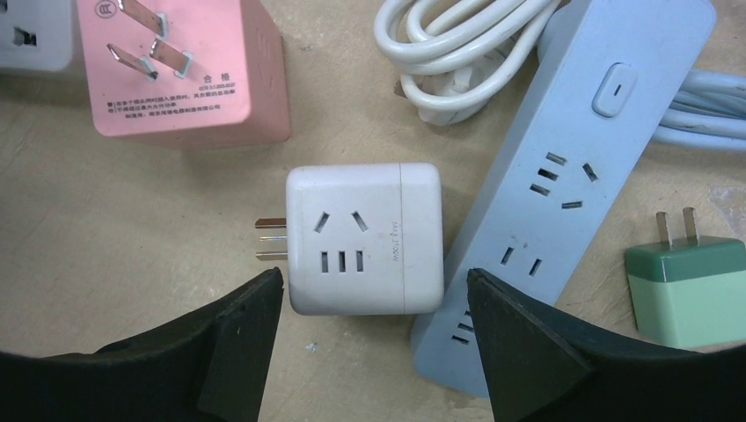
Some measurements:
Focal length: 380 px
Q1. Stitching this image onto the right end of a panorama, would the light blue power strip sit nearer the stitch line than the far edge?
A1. no

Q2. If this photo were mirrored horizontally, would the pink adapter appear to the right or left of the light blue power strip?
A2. right

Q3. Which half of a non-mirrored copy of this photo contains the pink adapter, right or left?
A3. left

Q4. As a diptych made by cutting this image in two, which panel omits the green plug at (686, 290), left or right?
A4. left

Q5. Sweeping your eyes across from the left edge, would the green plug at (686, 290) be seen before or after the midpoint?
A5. after

